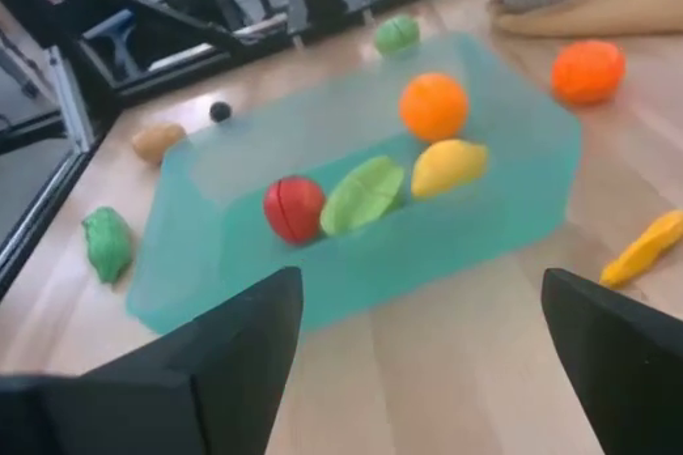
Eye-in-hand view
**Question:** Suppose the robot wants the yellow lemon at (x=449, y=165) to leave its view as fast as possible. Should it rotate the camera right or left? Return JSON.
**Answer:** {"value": "left"}

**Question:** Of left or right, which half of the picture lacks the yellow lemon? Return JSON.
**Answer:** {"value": "left"}

